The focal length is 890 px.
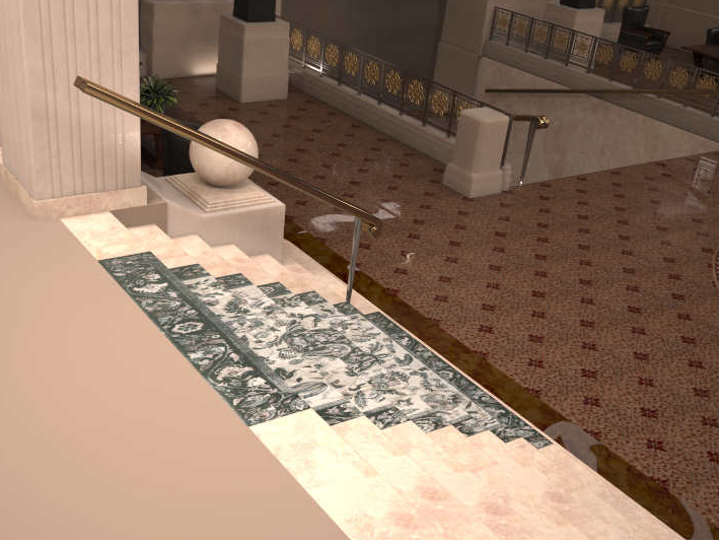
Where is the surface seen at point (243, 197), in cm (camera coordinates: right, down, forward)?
(-84, -52, 651)

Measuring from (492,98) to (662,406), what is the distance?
33.0 ft

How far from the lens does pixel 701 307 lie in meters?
7.69

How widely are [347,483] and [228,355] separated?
1.08 m

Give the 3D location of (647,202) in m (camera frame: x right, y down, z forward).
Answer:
(3.09, -0.71, 9.89)

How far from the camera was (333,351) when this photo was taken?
525 cm

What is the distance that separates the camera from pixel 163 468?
3531 millimetres

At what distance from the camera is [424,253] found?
8.08 m

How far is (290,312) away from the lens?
5625 mm

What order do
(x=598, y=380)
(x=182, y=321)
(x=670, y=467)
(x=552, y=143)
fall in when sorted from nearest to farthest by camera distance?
(x=182, y=321) → (x=670, y=467) → (x=598, y=380) → (x=552, y=143)

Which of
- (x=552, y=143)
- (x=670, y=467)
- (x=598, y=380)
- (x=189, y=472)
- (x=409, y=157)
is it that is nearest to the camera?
(x=189, y=472)

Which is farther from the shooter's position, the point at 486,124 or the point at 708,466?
the point at 486,124

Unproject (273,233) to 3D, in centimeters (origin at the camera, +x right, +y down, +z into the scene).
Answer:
(-64, -26, 665)

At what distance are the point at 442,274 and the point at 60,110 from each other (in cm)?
358

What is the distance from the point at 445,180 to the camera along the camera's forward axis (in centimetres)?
969

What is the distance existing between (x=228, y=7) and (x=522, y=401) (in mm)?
8379

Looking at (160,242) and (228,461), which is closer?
(228,461)

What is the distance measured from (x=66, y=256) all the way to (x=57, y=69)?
1093 millimetres

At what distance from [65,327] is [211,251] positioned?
1.71m

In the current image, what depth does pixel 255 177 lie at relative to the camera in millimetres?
9350

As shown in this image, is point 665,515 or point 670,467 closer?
point 665,515

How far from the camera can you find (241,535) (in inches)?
128

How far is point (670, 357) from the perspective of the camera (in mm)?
6841
